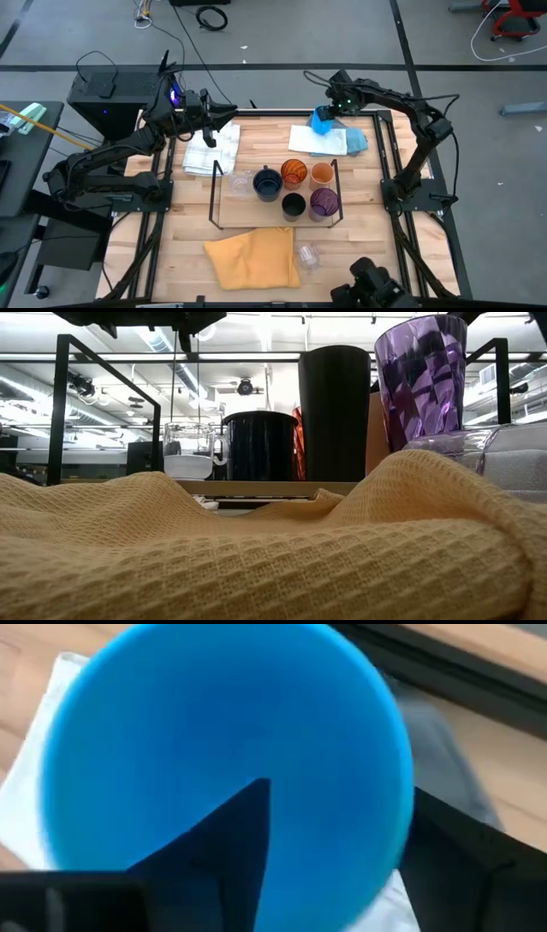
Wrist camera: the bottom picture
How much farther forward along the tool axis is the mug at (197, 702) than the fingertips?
1.1 centimeters.

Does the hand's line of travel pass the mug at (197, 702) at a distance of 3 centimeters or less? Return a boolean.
False

